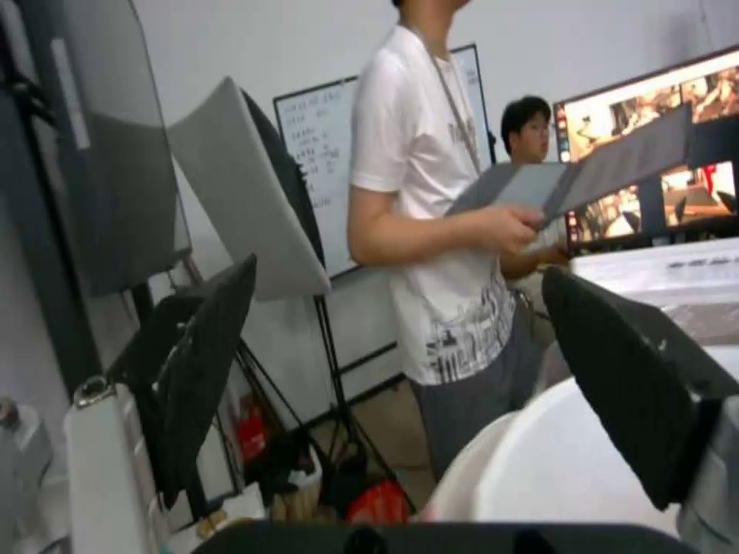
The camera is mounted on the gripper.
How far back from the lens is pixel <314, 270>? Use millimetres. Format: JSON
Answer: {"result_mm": 1566}
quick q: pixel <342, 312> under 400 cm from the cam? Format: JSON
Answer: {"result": true}
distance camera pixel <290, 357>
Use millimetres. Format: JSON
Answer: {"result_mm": 2763}
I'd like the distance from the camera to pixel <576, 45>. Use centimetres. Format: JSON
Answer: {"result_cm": 311.0}
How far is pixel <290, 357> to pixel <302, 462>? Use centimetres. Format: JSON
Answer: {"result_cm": 80.8}
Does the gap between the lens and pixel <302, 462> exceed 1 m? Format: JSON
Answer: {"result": true}
